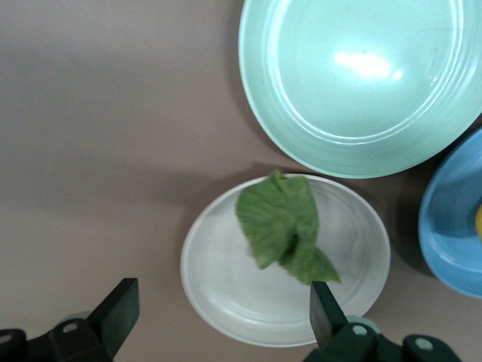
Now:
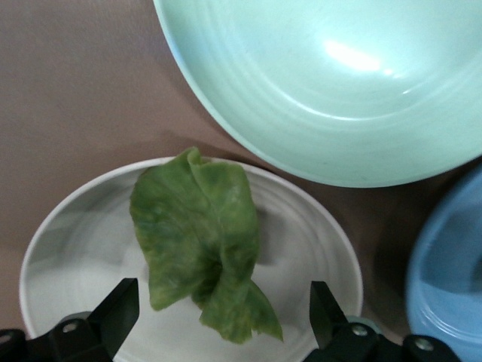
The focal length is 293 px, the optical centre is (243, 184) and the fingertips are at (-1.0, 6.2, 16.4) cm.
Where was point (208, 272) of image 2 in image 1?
[288, 243]
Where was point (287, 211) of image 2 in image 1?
[332, 198]
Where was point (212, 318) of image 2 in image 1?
[296, 270]
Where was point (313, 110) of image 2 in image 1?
[340, 136]
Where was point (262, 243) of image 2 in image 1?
[318, 220]
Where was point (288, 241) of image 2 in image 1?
[335, 217]
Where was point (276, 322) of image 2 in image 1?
[335, 272]
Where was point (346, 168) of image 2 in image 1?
[365, 167]
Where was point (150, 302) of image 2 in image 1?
[256, 265]
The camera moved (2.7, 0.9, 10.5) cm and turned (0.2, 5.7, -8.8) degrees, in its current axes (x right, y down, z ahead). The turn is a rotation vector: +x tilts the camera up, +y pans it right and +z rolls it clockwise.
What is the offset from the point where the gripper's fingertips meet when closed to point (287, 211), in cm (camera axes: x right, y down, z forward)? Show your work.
In image 1: (332, 198)
Lens distortion: small, but the shift is too small to rely on once the turn is undone
Depth by eye ≈ 16.4 cm
Right of the camera = (x - centre x) * depth / focal length = (287 - 243) * 16.4 / 293 = 2.5 cm
Down from the camera = (y - centre y) * depth / focal length = (211 - 184) * 16.4 / 293 = 1.5 cm
Offset = (right, down, depth) - fingertips = (2.5, 1.5, 16.4) - (-1.0, 6.2, 16.4) = (3.5, -4.7, 0.0) cm
Between the fingers? no
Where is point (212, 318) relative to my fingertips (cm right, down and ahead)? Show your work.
In image 1: (296, 270)
Lens distortion: small
With the camera's turn undone = (296, 270) rotated by (-0.2, -5.7, 8.8) degrees = (253, 275)
Disparity in y = 275 - 318 = -43 px
Pixels from centre = 275 - 184 = 91 px
Depth = (focal length * move down - pixels from centre * move ahead) / disparity = (293 * 0.9 - 91 * 10.5) / (-43) = (263.7 - 955.5) / (-43) = -691.8 / (-43) = 16.1 cm
Right of the camera = (x - centre x) * depth / focal length = (212 - 243) * 16.1 / 293 = -1.7 cm
Down from the camera = (y - centre y) * depth / focal length = (318 - 184) * 16.1 / 293 = 7.4 cm
Offset = (right, down, depth) - fingertips = (-1.7, 7.4, 16.1) - (-1.0, 6.2, 16.4) = (-0.7, 1.2, -0.3) cm
Between the fingers? maybe
